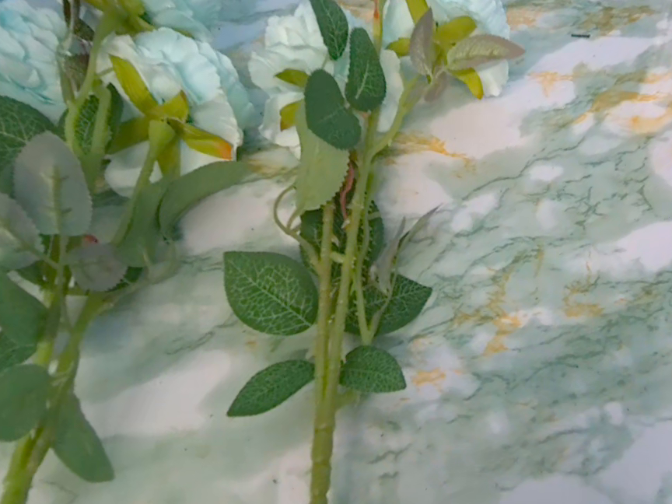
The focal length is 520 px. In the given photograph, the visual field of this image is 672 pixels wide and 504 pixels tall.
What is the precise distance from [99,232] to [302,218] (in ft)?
0.277

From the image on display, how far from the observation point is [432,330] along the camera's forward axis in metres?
0.219

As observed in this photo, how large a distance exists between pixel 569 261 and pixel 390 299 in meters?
0.085

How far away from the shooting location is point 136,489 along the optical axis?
0.679ft

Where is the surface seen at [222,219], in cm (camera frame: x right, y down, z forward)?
(-5.0, -1.5, 27.6)

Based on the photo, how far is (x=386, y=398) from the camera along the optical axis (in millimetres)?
206

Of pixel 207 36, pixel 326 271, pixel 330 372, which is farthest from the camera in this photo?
pixel 207 36

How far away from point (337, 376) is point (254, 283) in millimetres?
52

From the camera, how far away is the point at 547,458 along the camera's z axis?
17.9 cm

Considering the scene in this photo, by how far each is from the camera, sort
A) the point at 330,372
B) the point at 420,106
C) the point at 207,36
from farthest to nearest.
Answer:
1. the point at 420,106
2. the point at 207,36
3. the point at 330,372

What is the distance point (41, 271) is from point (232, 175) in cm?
9.2

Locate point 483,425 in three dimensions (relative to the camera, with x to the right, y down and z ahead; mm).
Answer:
(56, 61, 191)

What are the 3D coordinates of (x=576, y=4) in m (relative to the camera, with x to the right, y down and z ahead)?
(0.173, -0.169, 0.346)

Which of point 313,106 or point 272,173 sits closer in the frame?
point 313,106

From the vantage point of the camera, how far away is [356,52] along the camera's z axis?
23.4cm

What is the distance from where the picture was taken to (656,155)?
252mm

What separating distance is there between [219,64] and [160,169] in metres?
0.055

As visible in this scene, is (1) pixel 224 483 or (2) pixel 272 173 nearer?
(1) pixel 224 483

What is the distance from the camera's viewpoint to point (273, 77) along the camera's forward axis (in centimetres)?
26.1

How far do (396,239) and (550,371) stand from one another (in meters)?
0.089

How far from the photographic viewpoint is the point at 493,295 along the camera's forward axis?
223 mm

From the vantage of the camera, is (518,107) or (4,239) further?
(518,107)

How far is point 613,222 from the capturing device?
0.232 m
